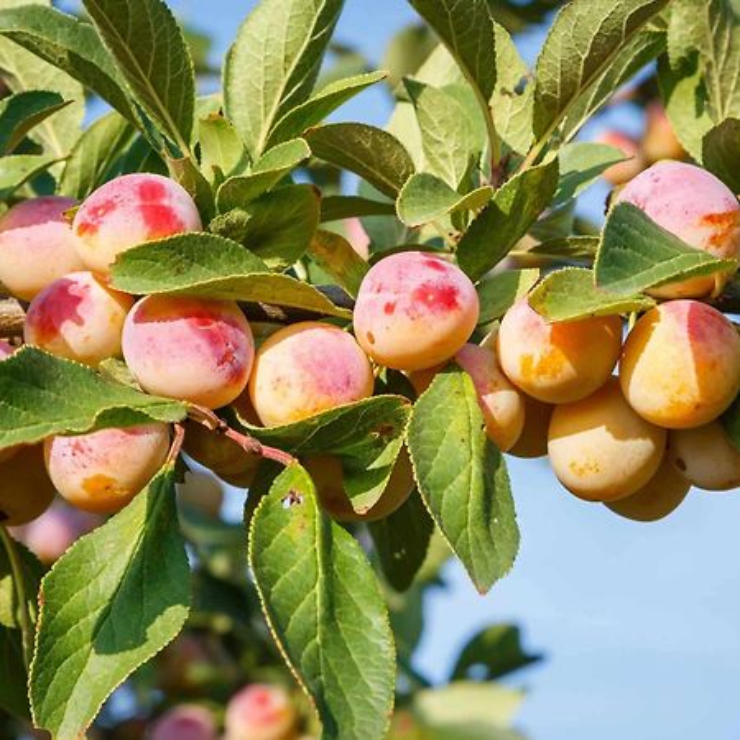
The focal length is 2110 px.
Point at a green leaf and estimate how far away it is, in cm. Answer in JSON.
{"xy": [212, 273], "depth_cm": 49.7}
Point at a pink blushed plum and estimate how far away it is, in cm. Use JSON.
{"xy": [189, 349], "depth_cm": 49.5}
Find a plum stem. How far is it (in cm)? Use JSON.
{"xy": [239, 436], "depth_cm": 50.3}
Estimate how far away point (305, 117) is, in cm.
54.4
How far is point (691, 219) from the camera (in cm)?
51.6
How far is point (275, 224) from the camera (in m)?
0.535
